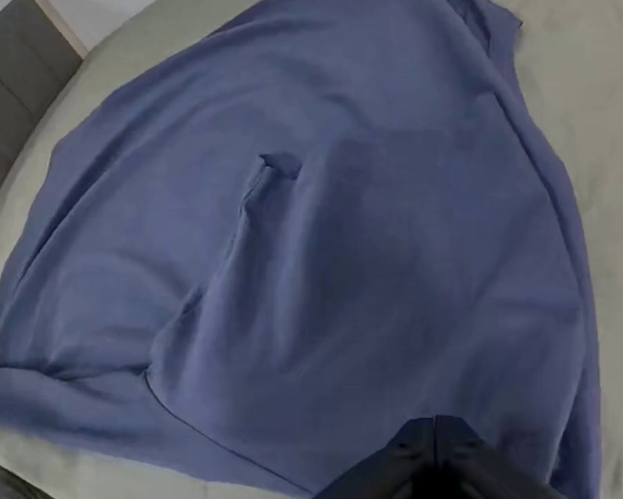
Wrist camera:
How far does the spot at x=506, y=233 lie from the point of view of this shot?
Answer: About 166 mm.
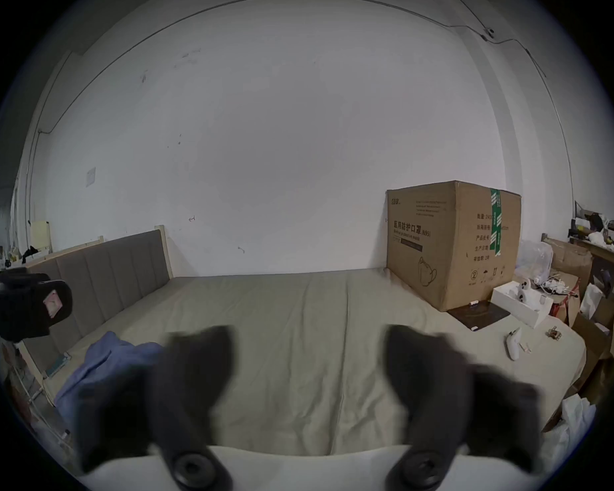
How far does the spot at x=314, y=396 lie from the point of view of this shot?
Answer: About 326 mm.
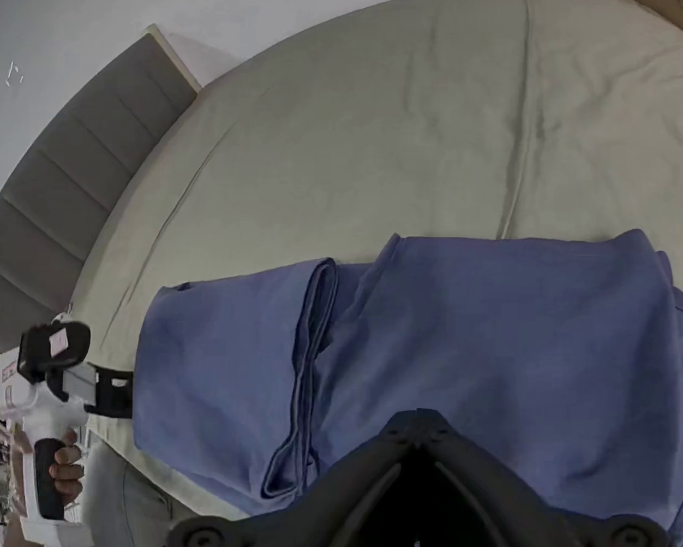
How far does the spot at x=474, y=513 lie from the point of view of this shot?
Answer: About 52 mm.
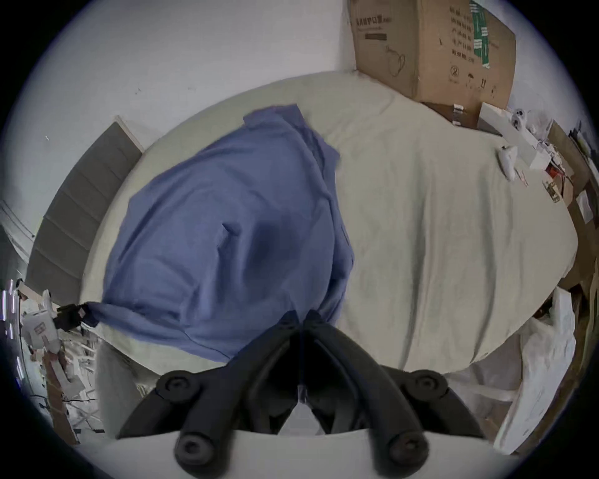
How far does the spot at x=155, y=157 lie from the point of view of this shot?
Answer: About 586 mm.
